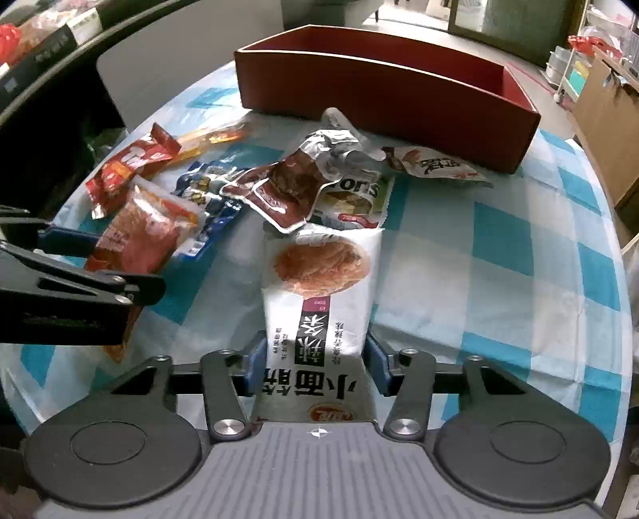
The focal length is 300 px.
<question>Pixel (479, 84) — depth, in centimeters? A rough figure will do.</question>
<answer>29 cm.</answer>
<question>How far does the camera sit from pixel (516, 134), in centimeters? A rough figure will do.</question>
<answer>19 cm.</answer>
<question>What distance separates pixel (327, 299) from the camera, in centimeters? A rough figure will do.</question>
<answer>14 cm.</answer>
